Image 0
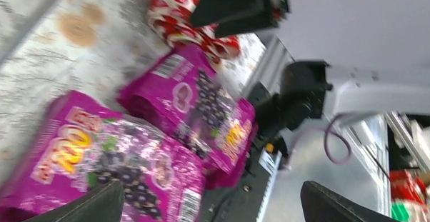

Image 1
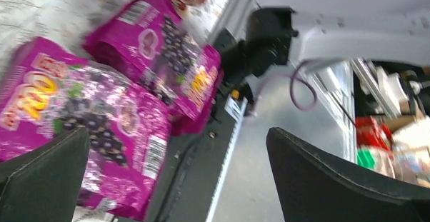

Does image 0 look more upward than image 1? Yes.
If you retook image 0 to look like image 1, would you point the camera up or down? Down.
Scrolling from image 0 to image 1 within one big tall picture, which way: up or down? Down.
